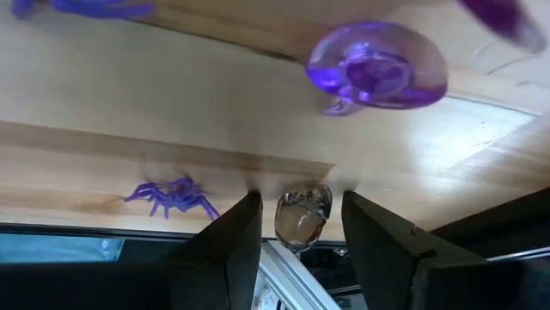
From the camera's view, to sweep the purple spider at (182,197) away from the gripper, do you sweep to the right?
no
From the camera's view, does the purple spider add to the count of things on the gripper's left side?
yes
